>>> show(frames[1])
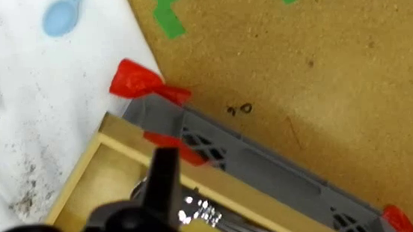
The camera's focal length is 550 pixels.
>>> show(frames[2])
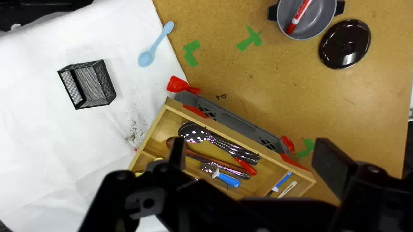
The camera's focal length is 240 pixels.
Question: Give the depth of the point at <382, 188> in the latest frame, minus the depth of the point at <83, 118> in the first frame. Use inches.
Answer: -23 inches

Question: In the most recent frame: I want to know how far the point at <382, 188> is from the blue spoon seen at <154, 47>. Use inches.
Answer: around 24 inches

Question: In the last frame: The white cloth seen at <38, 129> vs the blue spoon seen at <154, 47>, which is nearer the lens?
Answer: the blue spoon

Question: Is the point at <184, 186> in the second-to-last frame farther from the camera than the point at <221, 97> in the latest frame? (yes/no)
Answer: no

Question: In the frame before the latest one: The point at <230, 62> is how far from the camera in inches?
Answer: around 25 inches

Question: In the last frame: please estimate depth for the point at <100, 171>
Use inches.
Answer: around 33 inches

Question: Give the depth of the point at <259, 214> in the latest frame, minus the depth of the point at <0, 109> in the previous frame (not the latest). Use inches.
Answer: -24 inches

